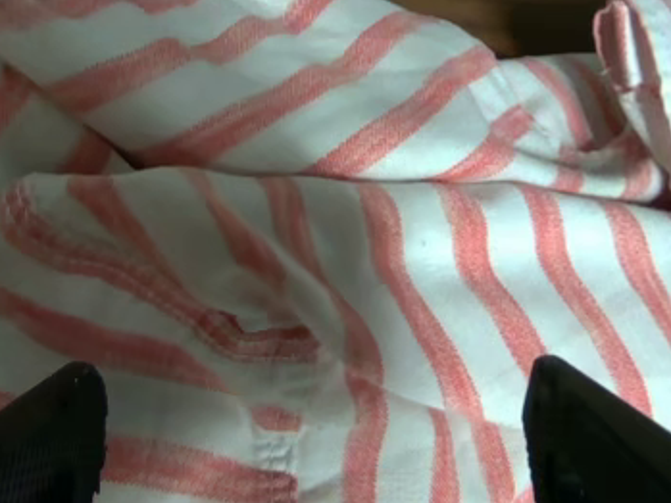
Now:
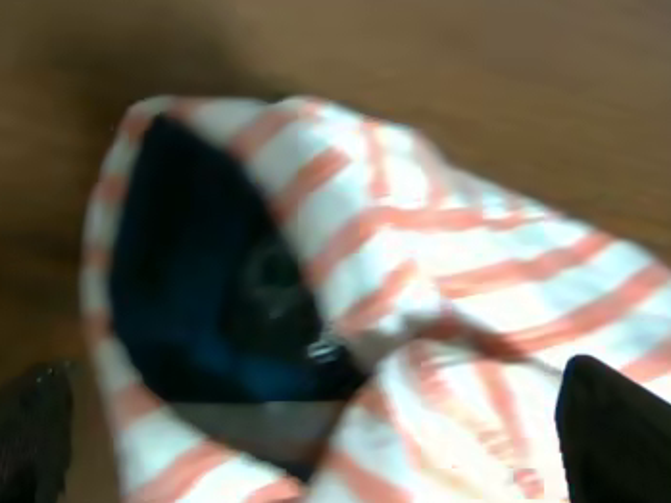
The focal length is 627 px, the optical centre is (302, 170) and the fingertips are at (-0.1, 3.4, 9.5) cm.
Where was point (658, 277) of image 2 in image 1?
[400, 25]
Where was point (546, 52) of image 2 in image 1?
out of view
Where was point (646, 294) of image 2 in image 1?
[383, 49]
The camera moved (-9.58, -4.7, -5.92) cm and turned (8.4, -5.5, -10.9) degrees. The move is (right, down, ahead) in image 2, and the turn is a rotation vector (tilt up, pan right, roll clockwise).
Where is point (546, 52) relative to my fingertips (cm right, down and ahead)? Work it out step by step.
Same point in image 1: out of view, so can't triangulate
Estimated depth ≈ 30.0 cm
Right of the camera = (x - centre x) · depth / focal length = (546 - 302) · 30.0 / 627 = 11.7 cm
Down from the camera = (y - centre y) · depth / focal length = (52 - 170) · 30.0 / 627 = -5.6 cm
From the fingertips = (right, down, depth) - fingertips = (11.7, -5.6, 30.0) - (-0.1, 3.4, 9.5) = (11.8, -9.0, 20.5) cm
Is that point where the fingertips would close? no
